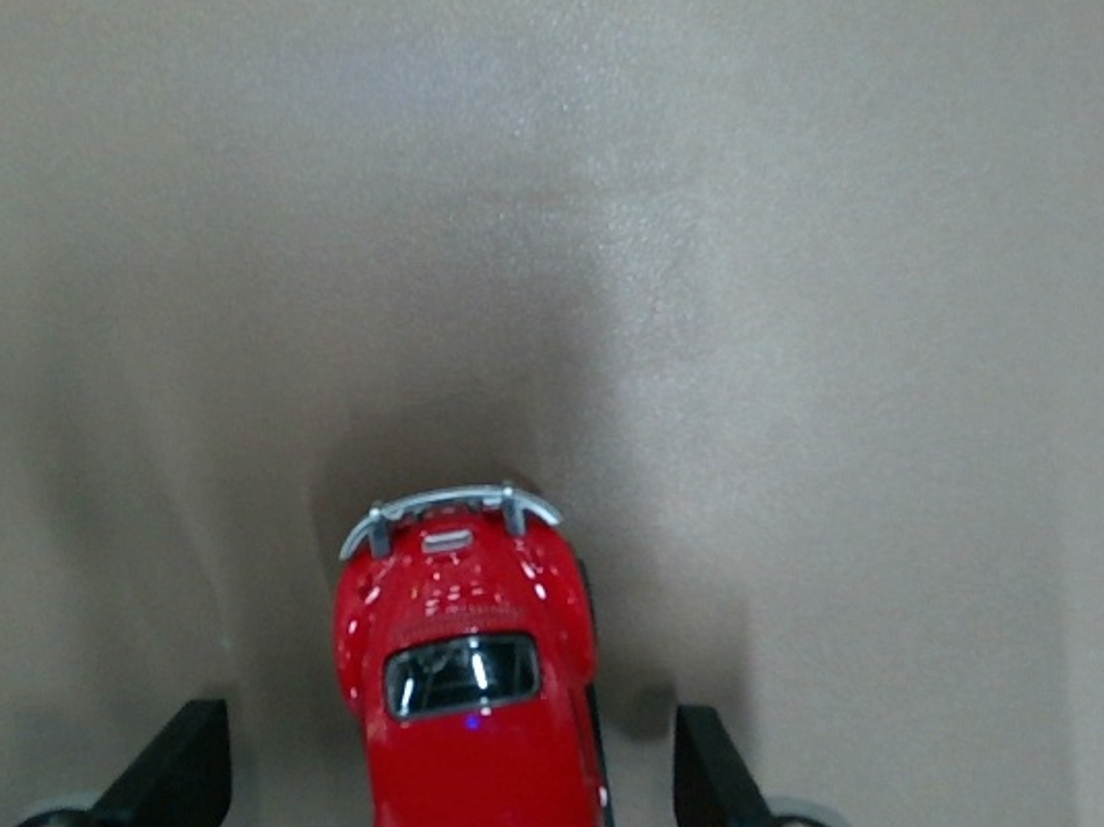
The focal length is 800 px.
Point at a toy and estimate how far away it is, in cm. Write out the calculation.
Position in the image: (463, 621)
Edges: (363, 731), (593, 702)
Apparent span = √((593 - 363)² + (731 - 702)²) = 232 px
True span ≈ 3.7 cm
Depth = focal length · true span / apparent span = 800 · 3.7 / 232 = 12.8 cm
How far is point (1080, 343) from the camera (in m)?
0.155
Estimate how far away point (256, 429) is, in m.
0.148
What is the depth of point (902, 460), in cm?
15.7
